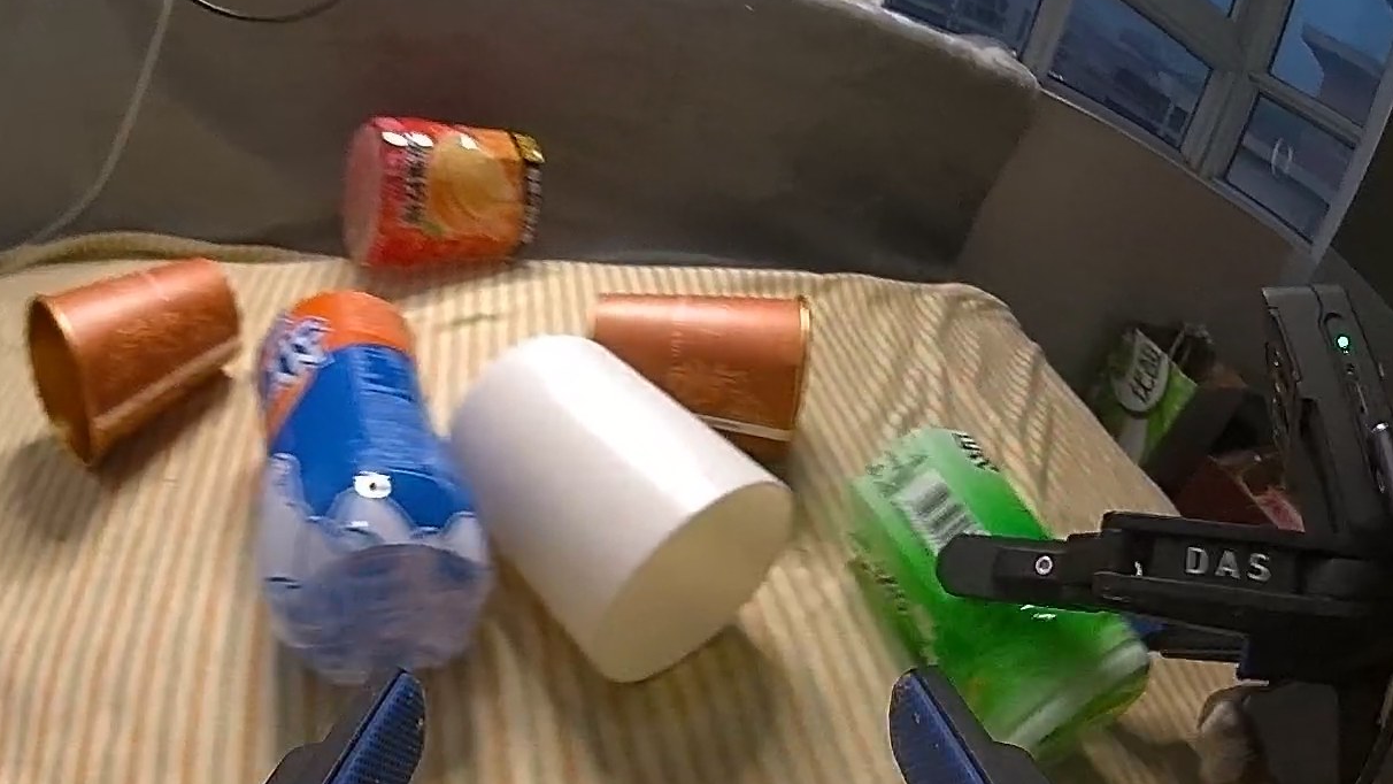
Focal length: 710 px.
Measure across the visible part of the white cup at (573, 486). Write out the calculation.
Actual size ≈ 10.7 cm
Endpoints: (463, 402), (736, 612)
Size in the image = √((736 - 463)² + (612 - 402)²) = 344 px
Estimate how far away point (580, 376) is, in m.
0.21
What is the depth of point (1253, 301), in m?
0.67
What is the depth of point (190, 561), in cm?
20.3
